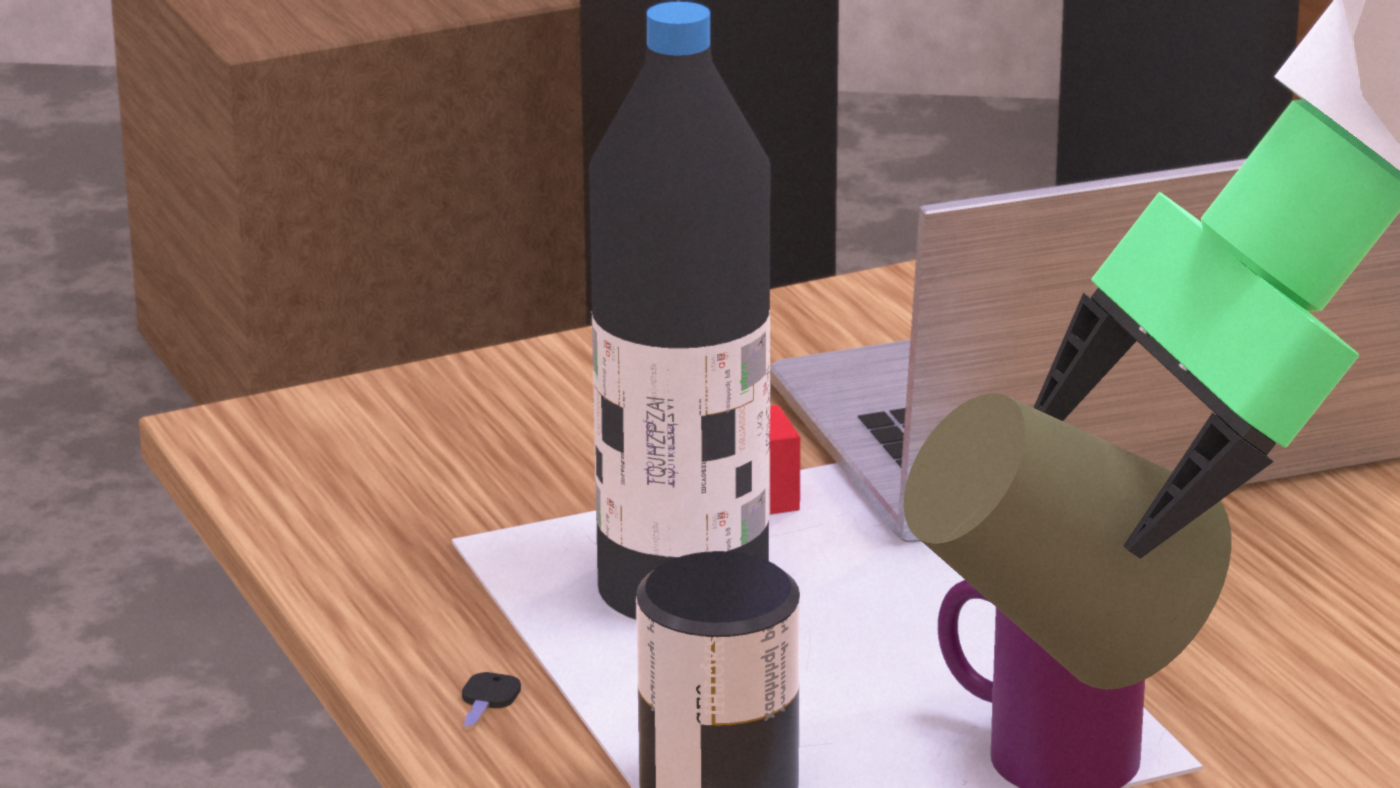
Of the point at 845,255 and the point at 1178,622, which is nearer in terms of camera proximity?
the point at 1178,622

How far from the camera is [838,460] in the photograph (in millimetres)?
1985

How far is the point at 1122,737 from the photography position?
1.685m

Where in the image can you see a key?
[488,694]

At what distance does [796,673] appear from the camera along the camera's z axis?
1654mm

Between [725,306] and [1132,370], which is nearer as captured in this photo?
[725,306]

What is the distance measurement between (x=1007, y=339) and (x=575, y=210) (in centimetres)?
208.3

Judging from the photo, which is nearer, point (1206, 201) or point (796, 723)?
point (796, 723)

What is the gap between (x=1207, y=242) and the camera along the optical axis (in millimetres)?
1367

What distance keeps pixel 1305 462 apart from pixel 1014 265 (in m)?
0.238

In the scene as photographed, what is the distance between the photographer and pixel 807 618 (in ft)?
6.037

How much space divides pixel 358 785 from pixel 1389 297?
1.630m

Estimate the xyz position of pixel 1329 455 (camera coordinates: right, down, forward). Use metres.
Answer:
(0.340, 0.033, 1.972)

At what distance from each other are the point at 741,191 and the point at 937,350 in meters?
0.165

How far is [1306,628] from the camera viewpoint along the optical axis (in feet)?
6.014

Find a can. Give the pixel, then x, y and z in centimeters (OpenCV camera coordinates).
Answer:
(718, 673), at (0.8, 12.4, 162.3)

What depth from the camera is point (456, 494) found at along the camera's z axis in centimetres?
196.7

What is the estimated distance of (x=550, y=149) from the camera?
152.38 inches

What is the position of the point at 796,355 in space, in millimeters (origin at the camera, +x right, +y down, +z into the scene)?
(56, -22, 2119)
